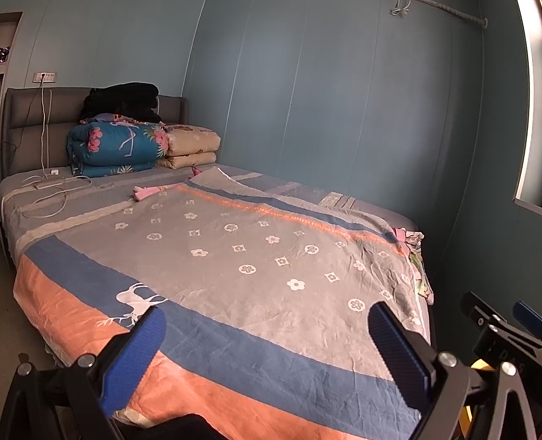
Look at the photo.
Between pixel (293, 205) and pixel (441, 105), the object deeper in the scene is pixel (441, 105).
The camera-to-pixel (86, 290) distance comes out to 0.4m.
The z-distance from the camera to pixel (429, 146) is 1.5m.
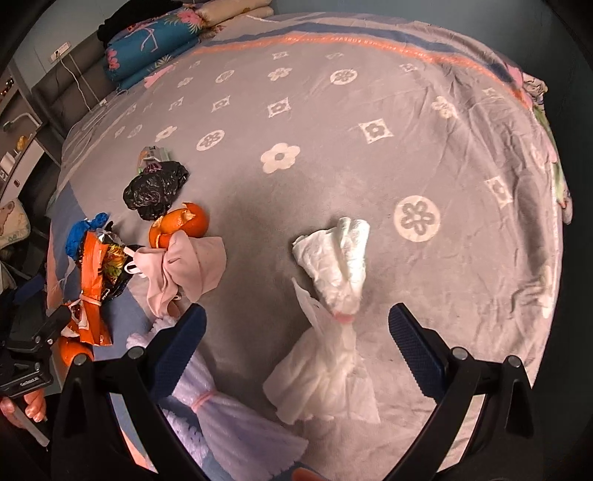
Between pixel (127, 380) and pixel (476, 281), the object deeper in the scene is pixel (476, 281).
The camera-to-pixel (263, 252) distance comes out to 0.2m.
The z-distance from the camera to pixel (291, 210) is 0.2m.
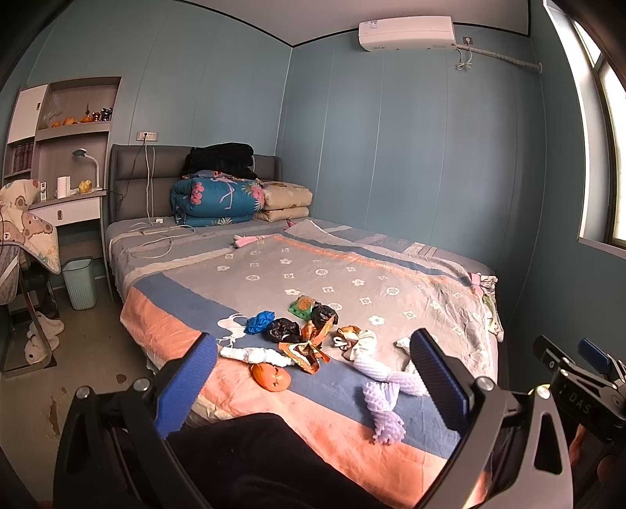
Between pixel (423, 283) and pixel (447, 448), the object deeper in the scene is pixel (423, 283).
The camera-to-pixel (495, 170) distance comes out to 1.3m.
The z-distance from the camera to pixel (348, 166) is 2.1m.
